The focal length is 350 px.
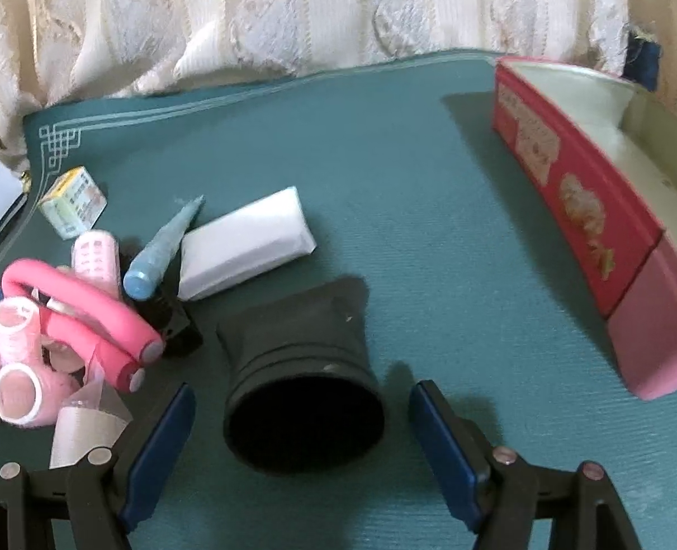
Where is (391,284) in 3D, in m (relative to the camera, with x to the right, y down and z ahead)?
(0.025, 0.004, 0.161)

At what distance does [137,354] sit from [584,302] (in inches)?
7.80

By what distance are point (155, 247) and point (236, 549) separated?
0.147 m

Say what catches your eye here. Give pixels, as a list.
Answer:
- black nozzle (302, 388)

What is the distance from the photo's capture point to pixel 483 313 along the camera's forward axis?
0.466ft

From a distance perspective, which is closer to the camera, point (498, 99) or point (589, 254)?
point (589, 254)

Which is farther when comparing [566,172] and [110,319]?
[566,172]

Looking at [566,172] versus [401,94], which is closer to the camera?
[566,172]

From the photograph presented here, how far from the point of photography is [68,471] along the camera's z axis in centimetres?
5.6

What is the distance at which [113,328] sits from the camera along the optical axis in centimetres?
11.8

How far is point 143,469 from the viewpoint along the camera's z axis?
63 millimetres

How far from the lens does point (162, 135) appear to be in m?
0.363

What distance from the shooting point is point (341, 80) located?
357mm

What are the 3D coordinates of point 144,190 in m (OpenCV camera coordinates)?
(-0.180, -0.083, 0.280)

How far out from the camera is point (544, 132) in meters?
0.160

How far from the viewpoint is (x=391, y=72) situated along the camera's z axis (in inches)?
13.77

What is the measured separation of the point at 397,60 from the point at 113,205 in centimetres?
37.3

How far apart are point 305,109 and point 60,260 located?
0.280 m
